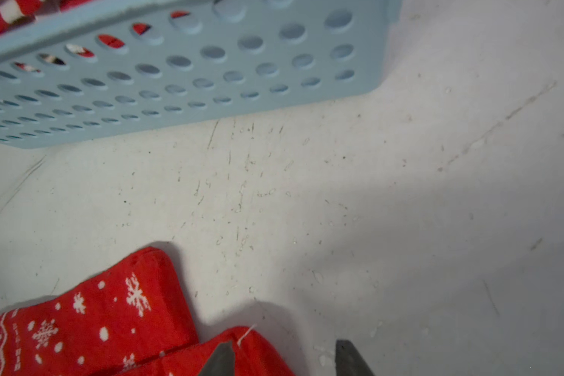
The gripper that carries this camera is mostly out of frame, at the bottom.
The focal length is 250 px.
The fabric seen at x=65, y=342: how far in front of the fingers, along the direction the hand points?
=> The remaining forward travel before the fingers are even with the fabric seen at x=65, y=342 is 45 mm.
what's the forward distance to the blue basket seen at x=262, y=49 from the fingertips along the approach axis
=> Measured along the approach axis, the fingertips are short of the blue basket by 41 mm.
From the wrist camera, does the fabric seen at x=65, y=342 show up left or right of the gripper?
=> For alignment with the fabric seen at x=65, y=342, the direction of travel is left.
